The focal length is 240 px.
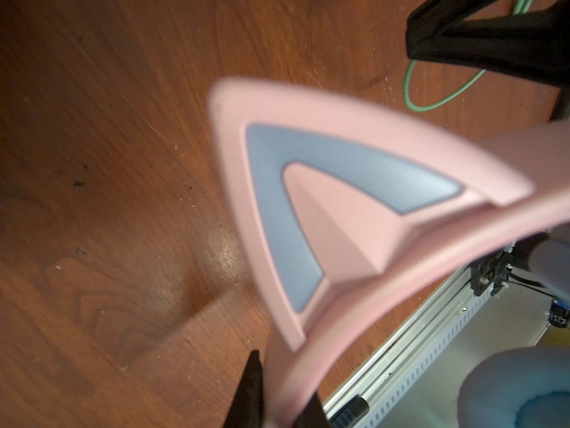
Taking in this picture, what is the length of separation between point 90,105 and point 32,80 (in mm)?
20

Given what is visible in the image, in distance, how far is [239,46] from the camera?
0.140 m

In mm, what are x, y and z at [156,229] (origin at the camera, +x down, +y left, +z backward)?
(9, 76, -140)

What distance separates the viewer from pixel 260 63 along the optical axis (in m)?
0.148

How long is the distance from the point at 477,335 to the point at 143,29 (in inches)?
24.16

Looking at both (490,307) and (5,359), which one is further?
(490,307)

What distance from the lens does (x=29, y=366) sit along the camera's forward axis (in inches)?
4.87

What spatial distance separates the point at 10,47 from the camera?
0.316 ft

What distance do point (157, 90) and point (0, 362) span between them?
15.4 centimetres

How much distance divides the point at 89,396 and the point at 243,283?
4.45 inches

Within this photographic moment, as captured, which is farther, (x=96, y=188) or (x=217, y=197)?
(x=217, y=197)

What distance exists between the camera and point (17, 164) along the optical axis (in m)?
0.105

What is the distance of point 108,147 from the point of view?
12.0cm

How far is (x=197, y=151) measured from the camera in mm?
141

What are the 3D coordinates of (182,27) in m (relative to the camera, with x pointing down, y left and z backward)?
(-0.089, 0.053, -0.124)

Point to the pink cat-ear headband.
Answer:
(310, 222)

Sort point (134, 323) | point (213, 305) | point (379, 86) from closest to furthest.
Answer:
point (134, 323), point (213, 305), point (379, 86)

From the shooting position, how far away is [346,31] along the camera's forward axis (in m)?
0.173
